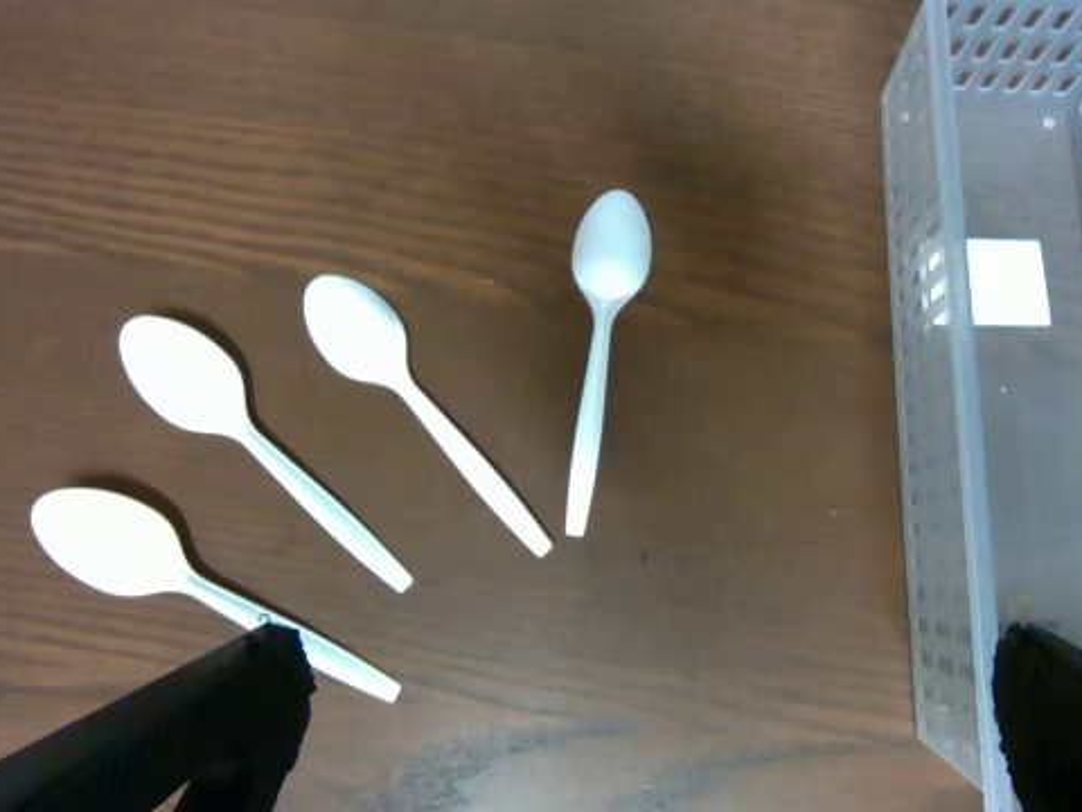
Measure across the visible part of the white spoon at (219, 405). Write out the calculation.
Actual size ≈ 15.9 cm
Edge pixels: (125, 325), (392, 554)
Size in the image = √((392 − 125)² + (554 − 325)²) = 352 px
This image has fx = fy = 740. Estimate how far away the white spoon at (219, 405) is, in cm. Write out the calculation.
Depth = focal length × actual size ÷ size in the image = 740 × 15.9 ÷ 352 = 33.4 cm
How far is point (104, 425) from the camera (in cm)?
32.5
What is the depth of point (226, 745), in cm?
7.9
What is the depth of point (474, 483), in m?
0.33
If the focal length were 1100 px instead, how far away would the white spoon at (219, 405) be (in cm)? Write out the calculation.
Depth = focal length × actual size ÷ size in the image = 1100 × 15.9 ÷ 352 = 49.7 cm
